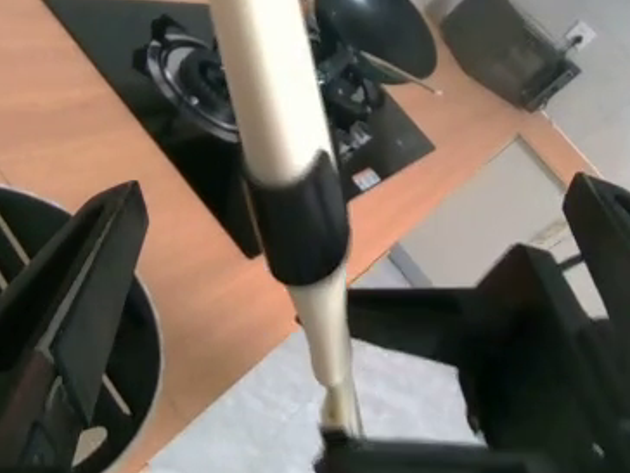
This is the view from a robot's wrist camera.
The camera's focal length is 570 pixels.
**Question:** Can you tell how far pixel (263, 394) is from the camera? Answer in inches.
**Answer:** ~64.0 inches

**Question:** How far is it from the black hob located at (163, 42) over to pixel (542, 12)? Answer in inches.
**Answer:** ~61.5 inches

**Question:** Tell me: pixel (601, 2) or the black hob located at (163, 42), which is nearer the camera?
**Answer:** the black hob located at (163, 42)

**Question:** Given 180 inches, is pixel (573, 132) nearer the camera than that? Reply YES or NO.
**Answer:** YES

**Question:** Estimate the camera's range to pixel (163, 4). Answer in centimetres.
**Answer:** ~85.9 centimetres

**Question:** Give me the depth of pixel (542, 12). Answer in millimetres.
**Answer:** ~1863 millimetres

